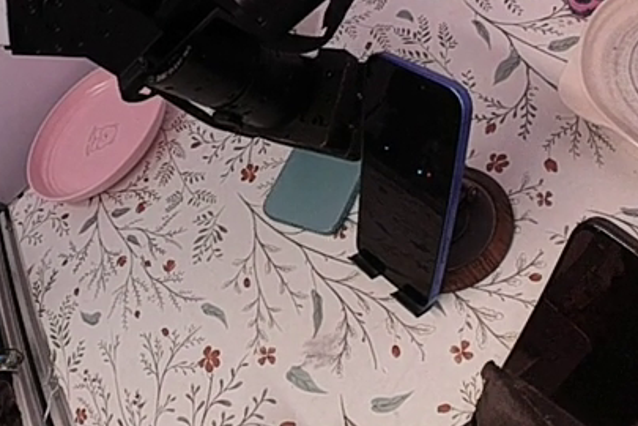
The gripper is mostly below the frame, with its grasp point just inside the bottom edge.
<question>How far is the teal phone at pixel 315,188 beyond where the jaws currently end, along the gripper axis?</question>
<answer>around 11.7 inches</answer>
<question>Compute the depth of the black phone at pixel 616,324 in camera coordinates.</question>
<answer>around 6.6 inches</answer>
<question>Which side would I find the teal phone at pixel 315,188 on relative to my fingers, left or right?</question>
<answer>right</answer>
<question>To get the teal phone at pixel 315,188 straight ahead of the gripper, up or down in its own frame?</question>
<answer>down</answer>
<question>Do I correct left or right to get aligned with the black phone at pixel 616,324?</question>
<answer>right</answer>
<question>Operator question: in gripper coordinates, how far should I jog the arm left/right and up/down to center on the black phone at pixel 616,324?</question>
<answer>right 5.7 inches, then down 1.9 inches</answer>
